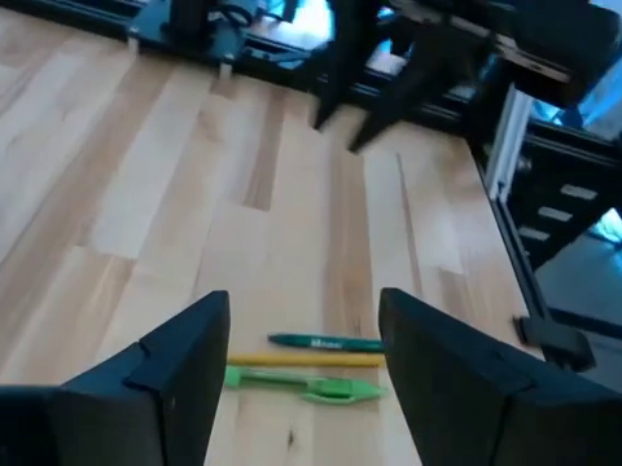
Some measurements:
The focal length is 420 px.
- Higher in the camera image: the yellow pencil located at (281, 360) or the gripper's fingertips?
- the gripper's fingertips
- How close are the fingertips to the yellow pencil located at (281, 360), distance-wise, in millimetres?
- around 171 millimetres
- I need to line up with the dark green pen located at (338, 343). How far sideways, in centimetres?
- 4 centimetres right
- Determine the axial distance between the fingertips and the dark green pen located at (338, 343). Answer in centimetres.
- around 15 centimetres
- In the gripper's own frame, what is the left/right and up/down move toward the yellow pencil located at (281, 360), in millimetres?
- 2 millimetres left and 111 millimetres down
